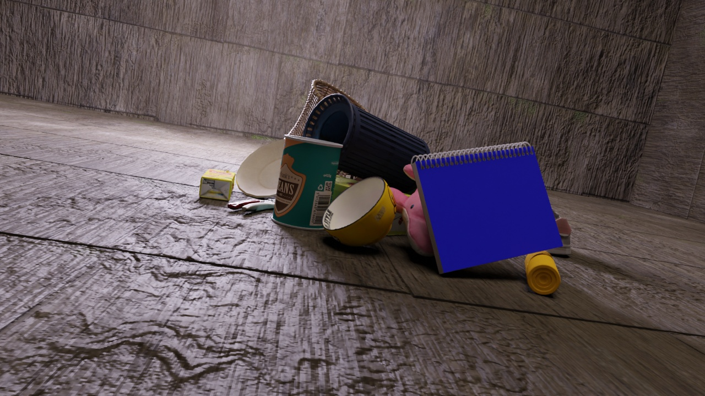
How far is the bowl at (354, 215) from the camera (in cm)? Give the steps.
Edges: (324, 212), (395, 212)
Real span: about 11.0 cm
Span in the image = 395 - 324 = 71 px
Focal length: about 510 px
Depth = focal length * real span / span in the image = 510 * 11.0 / 71 = 79.0 cm
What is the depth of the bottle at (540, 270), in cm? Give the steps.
Edges: (543, 251), (543, 295)
Real span: about 6.6 cm
Span in the image = 295 - 251 = 44 px
Depth = focal length * real span / span in the image = 510 * 6.6 / 44 = 76.5 cm
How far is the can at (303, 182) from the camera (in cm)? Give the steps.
Edges: (313, 138), (298, 229)
Real span: about 15.7 cm
Span in the image = sqrt((313 - 298)^2 + (229 - 138)^2) = 92 px
Depth = focal length * real span / span in the image = 510 * 15.7 / 92 = 87.0 cm
